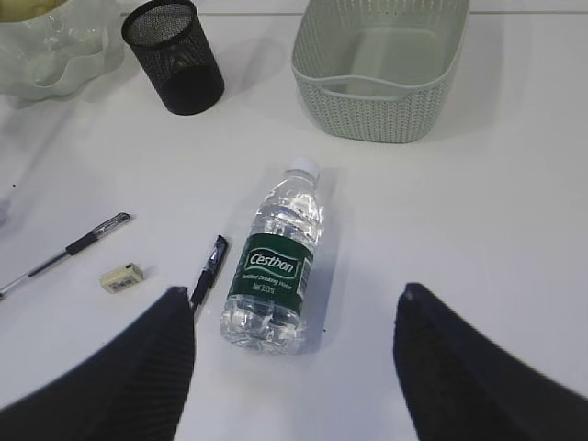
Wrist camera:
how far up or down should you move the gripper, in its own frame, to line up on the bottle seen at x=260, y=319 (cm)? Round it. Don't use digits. Down fourteen centimetres
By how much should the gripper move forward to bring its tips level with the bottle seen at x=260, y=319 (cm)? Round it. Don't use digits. Seventeen centimetres
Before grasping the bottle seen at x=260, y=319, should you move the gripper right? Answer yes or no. No
